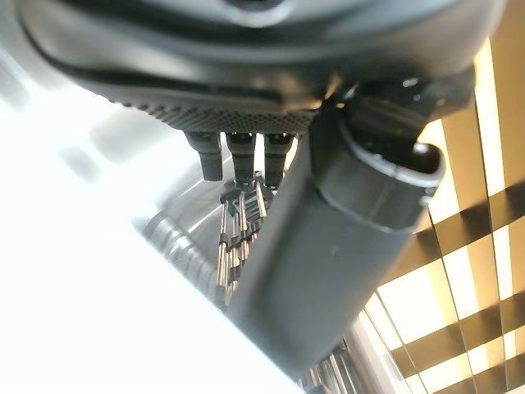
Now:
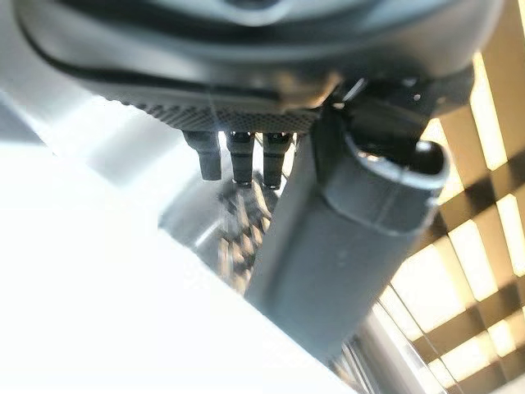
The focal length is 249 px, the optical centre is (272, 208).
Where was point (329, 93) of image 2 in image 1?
on the gripper
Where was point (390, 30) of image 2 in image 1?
on the gripper
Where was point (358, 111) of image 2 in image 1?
on the gripper
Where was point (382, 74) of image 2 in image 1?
on the gripper
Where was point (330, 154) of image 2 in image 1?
on the gripper
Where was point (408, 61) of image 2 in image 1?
on the gripper
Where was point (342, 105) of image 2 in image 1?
on the gripper
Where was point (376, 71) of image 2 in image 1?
on the gripper
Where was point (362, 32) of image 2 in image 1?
on the gripper
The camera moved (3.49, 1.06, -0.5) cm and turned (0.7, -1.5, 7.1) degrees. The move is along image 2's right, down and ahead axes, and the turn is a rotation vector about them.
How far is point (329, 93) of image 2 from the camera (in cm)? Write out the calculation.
Same point in image 1: it moves with the camera, so can't triangulate
Depth by eye ~ 5.5 cm
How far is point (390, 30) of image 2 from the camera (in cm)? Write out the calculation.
Same point in image 1: it moves with the camera, so can't triangulate
Depth by eye ~ 4.2 cm
